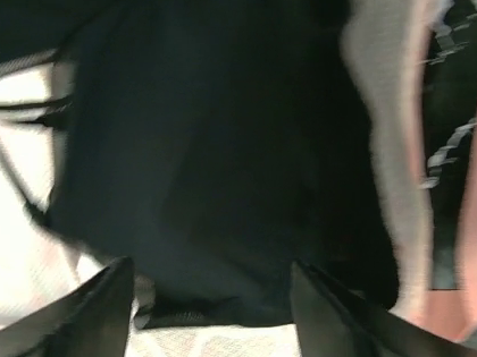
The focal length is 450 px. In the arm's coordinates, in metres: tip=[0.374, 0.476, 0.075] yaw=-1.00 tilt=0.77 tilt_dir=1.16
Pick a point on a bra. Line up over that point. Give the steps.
Bra: at (210, 128)
Going straight down, the gripper lands at: (239, 249)
Gap right in the image ≈ -0.012 m
Gap up in the image ≈ 0.044 m
Image right, in the arm's axes = (cos(yaw), sin(yaw)) = (cos(-1.00), sin(-1.00)) = (0.540, -0.841)
Image up, in the arm's axes = (-sin(yaw), cos(yaw)) = (0.841, 0.540)
Move = gap right × image right + gap up × image up = -0.012 × (0.540, -0.841) + 0.044 × (0.841, 0.540) = (0.031, 0.034) m
New position = tip + move = (0.374, 0.476) + (0.031, 0.034) = (0.405, 0.510) m
Length of the move = √(0.031² + 0.034²) = 0.046 m
Lined up before moving (within 0.02 m)? 0.046 ≥ 0.02, so no
